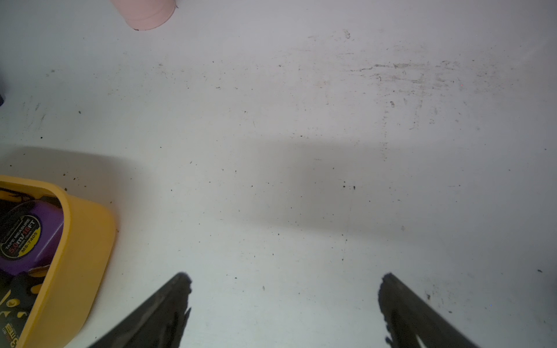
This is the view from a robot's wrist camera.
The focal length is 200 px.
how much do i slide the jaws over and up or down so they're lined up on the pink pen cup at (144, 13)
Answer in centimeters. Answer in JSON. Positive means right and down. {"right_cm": -22.4, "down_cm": -16.3}
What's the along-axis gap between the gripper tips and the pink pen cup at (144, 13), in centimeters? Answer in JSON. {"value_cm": 32.5}
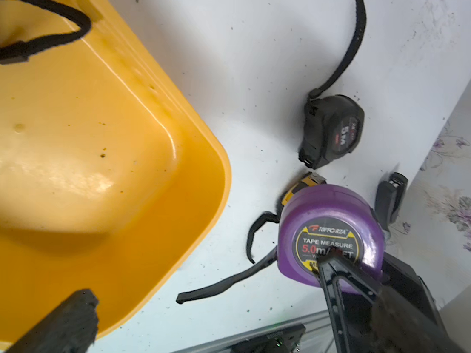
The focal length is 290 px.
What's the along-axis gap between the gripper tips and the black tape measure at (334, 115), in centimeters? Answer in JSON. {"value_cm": 22.1}
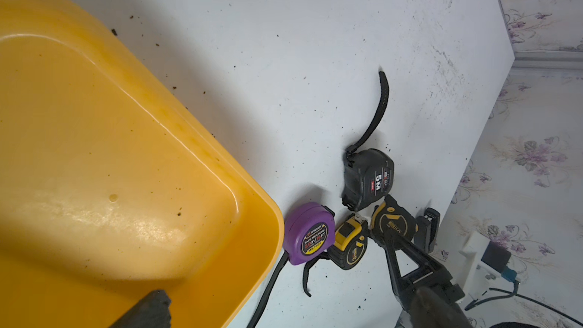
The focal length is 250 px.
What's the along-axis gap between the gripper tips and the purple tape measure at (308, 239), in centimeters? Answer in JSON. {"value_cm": 16.7}
